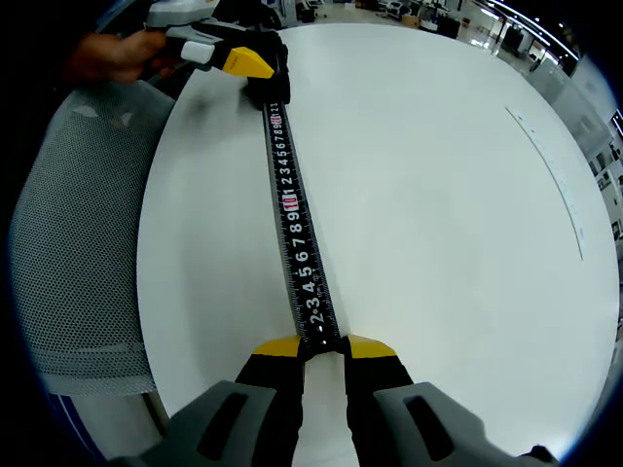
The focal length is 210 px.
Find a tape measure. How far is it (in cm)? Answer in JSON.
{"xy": [306, 279], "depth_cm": 12.8}
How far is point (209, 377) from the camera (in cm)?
12.0
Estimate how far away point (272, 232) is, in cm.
15.2
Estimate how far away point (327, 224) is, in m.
0.151
